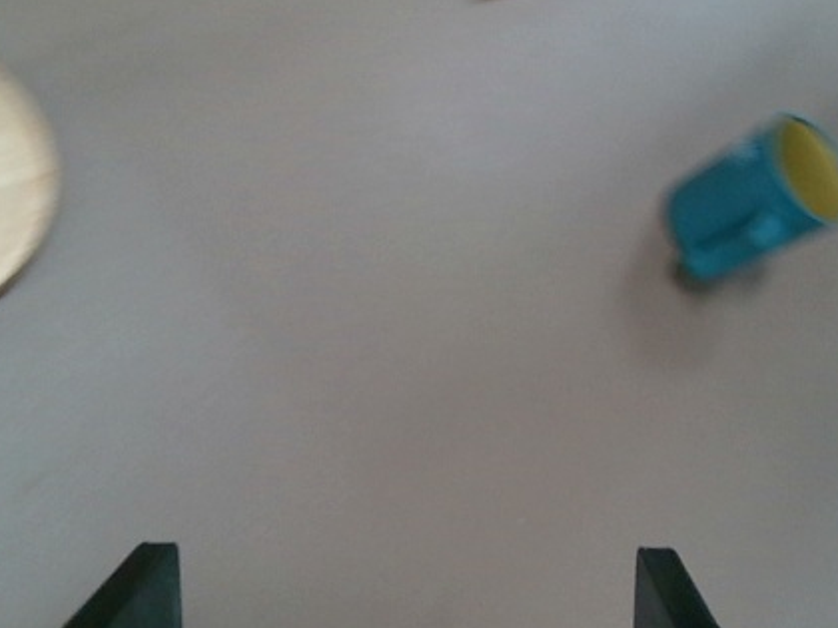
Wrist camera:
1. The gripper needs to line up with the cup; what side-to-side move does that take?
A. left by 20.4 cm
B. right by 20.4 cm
B
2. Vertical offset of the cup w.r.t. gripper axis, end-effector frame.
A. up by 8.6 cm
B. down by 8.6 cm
A
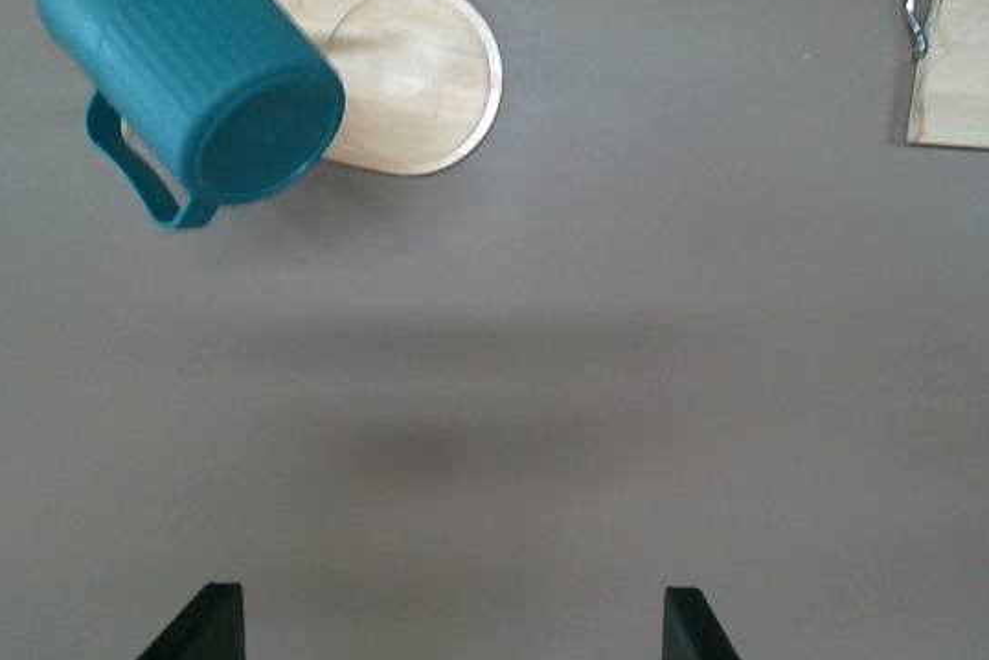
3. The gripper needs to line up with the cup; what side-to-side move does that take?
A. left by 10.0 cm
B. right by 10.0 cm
A
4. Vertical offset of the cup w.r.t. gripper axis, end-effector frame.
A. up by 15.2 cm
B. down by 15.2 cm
A
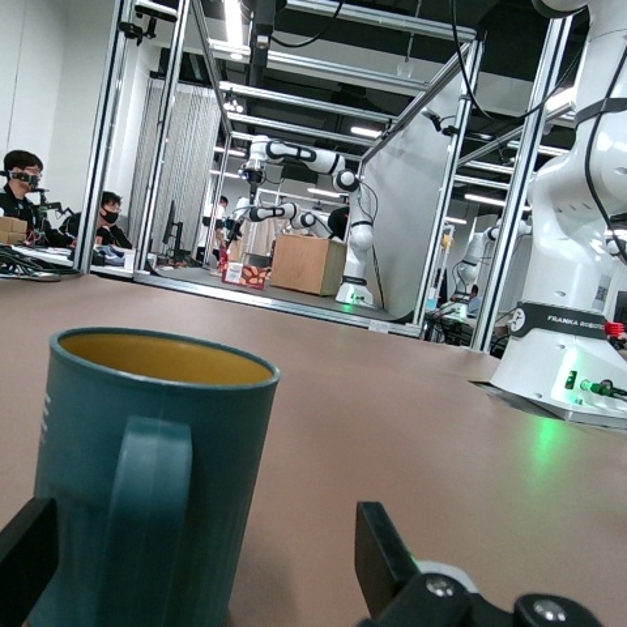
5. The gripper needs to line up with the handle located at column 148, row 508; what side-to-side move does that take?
Left by 1.2 cm
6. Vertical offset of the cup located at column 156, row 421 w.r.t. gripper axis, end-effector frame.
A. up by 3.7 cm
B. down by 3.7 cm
A
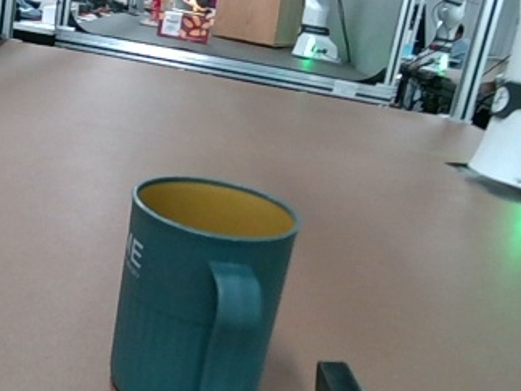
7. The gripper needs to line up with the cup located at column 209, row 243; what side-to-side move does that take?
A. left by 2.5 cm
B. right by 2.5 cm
B
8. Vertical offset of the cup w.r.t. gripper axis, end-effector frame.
Up by 1.1 cm
